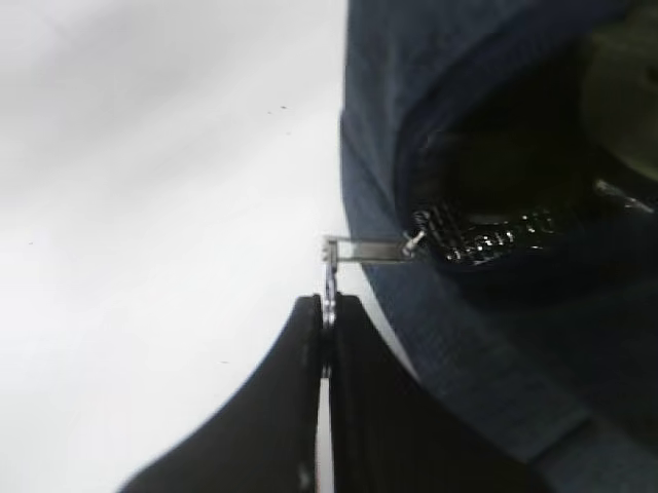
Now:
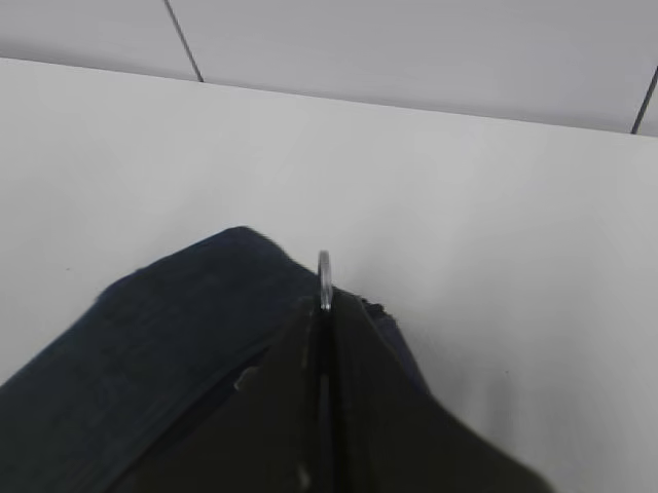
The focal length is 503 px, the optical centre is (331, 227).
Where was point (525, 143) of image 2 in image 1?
out of view
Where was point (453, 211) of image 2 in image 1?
out of view
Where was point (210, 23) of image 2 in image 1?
out of view
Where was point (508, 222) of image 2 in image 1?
out of view
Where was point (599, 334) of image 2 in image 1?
out of view
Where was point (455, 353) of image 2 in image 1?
out of view
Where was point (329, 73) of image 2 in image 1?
out of view
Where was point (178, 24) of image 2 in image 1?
out of view
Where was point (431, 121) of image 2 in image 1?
out of view
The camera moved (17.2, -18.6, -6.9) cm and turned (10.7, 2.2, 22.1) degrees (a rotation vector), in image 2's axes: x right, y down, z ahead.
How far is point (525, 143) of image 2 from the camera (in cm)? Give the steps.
Same point in image 1: out of view, so can't triangulate
Estimated depth ≈ 39.8 cm
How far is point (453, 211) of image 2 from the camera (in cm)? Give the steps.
Same point in image 1: out of view, so can't triangulate
Estimated depth ≈ 37.6 cm
